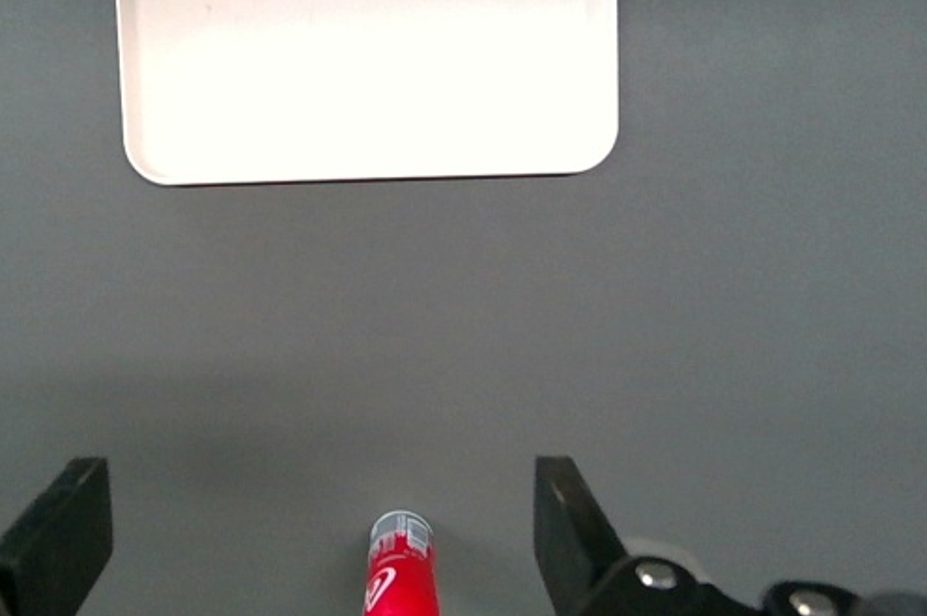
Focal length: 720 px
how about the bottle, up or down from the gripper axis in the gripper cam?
down

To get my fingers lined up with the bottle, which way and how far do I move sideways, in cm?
3.4 centimeters right

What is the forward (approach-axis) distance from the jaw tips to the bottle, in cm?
29.5 centimeters

